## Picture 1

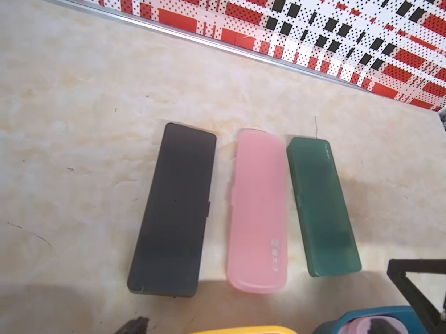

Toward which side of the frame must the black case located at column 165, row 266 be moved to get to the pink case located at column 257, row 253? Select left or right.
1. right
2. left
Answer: 1.
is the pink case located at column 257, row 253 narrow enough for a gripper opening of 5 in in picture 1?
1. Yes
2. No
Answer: 1.
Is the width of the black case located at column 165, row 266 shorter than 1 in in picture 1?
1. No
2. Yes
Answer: 1.
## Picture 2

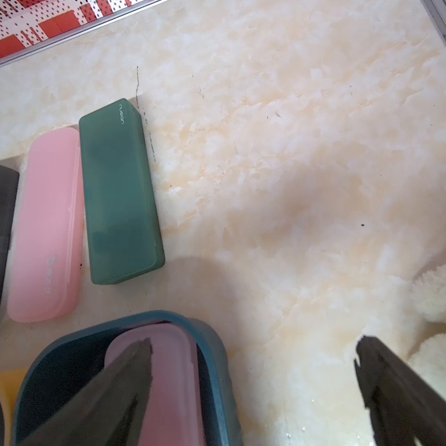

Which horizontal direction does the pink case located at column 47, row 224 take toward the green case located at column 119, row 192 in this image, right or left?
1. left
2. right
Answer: 2.
